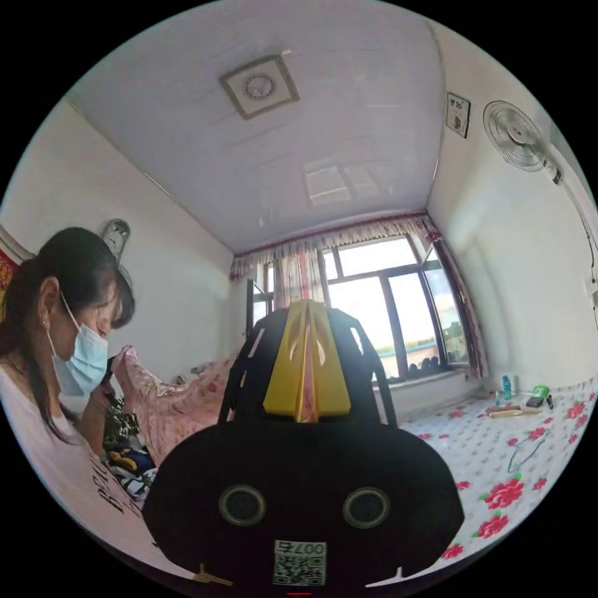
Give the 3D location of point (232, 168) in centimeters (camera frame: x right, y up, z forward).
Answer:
(-77.9, 159.6, 157.5)

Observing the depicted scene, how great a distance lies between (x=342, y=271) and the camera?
9.083ft

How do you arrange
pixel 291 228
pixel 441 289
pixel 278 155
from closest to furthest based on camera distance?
pixel 278 155 → pixel 441 289 → pixel 291 228

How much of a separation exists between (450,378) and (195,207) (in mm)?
4127

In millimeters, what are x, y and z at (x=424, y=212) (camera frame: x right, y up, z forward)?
(2048, 1545, 2200)

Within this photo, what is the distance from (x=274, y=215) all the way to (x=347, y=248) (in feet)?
4.359

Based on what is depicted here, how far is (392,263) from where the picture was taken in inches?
101.14

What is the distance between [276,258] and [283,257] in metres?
0.131

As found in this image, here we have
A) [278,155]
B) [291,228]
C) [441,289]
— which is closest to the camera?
[278,155]

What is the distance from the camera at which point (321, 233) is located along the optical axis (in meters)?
2.678

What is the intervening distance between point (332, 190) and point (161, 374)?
3049mm

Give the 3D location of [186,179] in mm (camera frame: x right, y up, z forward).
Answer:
(-1407, 1577, 1560)

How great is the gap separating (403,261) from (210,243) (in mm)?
3189

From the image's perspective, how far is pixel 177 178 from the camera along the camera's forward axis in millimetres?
1510

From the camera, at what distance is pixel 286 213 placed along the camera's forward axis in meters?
2.360

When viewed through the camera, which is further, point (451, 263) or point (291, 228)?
point (291, 228)

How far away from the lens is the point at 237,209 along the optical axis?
2.189 metres

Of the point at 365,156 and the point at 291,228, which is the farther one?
the point at 291,228

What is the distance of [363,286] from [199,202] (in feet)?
8.907

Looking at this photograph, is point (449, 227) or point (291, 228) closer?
point (449, 227)

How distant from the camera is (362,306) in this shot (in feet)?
8.284

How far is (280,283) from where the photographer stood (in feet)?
8.882

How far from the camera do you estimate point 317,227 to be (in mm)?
2670
